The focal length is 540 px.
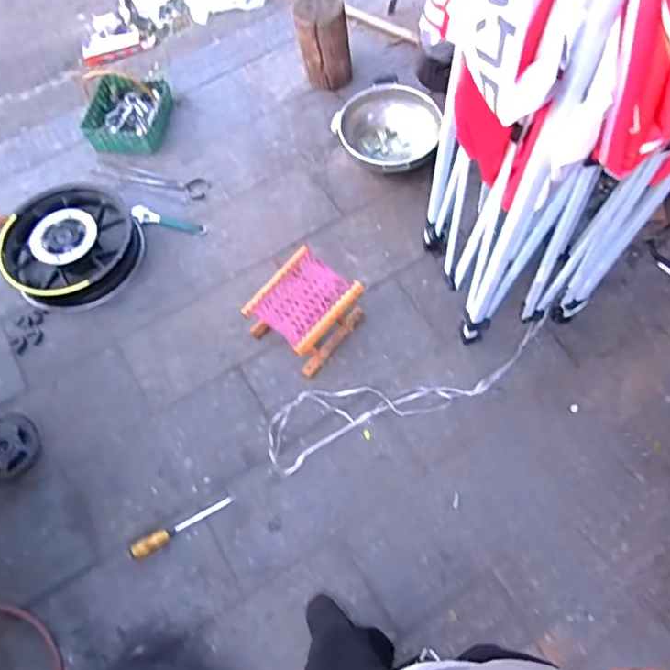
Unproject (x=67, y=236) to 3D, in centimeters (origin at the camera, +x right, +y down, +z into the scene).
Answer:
(-92.2, -34.1, 188.8)

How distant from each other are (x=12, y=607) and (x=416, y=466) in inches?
46.53

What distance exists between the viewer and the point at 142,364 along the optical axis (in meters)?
1.760

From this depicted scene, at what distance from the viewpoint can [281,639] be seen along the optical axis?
1.443 m

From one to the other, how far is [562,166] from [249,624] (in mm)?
1352

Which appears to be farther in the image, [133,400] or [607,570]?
[133,400]

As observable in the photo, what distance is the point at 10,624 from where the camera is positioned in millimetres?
1473

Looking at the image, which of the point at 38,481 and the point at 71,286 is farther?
the point at 71,286

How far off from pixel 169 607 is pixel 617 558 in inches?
49.49

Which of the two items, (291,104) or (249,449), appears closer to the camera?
(249,449)

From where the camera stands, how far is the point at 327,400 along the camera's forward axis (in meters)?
1.710

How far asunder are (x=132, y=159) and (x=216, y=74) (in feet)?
1.900

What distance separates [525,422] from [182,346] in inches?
44.36

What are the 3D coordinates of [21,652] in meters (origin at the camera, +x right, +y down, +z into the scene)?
(-0.829, 0.840, 1.450)

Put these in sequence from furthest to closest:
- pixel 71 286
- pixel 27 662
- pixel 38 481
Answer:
pixel 71 286
pixel 38 481
pixel 27 662

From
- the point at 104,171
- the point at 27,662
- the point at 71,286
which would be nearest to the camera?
the point at 27,662

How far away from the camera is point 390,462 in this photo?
1.639m

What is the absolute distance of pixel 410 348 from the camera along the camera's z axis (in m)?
1.799

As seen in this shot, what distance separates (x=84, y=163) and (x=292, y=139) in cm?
83.6

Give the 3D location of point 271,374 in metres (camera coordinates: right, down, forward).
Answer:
(-0.205, 0.128, 1.766)

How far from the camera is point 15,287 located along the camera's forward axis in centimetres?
185.1

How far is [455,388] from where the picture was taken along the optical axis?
172.2cm

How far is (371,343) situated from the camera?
1.809 metres
